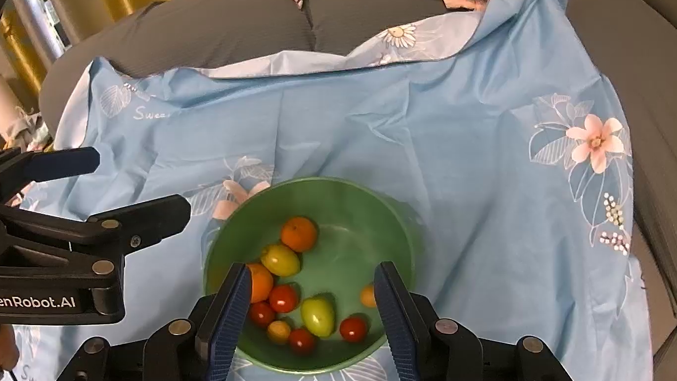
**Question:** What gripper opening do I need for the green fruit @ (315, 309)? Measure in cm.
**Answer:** 3.3 centimetres.

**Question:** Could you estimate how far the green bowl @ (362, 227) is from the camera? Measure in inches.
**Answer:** 13.5 inches.

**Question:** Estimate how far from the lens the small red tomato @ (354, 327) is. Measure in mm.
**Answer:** 282 millimetres.

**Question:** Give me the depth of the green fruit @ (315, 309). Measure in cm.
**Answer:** 29.4 centimetres.

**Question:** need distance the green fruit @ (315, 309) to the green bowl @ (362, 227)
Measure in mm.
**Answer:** 108 millimetres.

